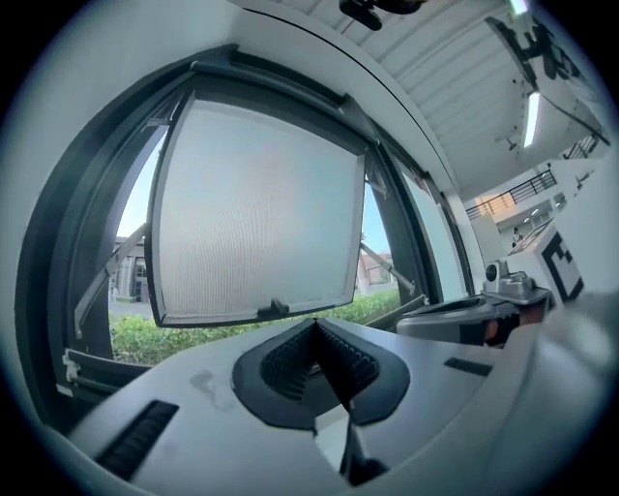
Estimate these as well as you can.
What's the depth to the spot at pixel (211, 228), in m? 0.39 metres
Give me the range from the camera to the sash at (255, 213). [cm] 46 centimetres
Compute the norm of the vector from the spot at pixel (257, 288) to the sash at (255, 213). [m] 0.25 metres
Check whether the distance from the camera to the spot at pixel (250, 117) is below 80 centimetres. yes
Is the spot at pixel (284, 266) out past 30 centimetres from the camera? yes
